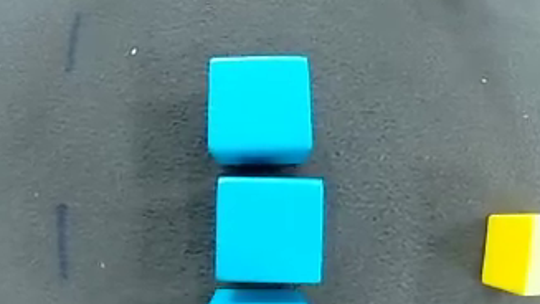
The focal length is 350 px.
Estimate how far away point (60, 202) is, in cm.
12.9
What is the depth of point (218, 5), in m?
0.131
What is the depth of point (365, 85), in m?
0.128
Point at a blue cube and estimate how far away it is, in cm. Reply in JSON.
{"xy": [261, 124], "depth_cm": 9.8}
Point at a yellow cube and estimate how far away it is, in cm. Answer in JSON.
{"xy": [529, 256], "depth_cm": 9.4}
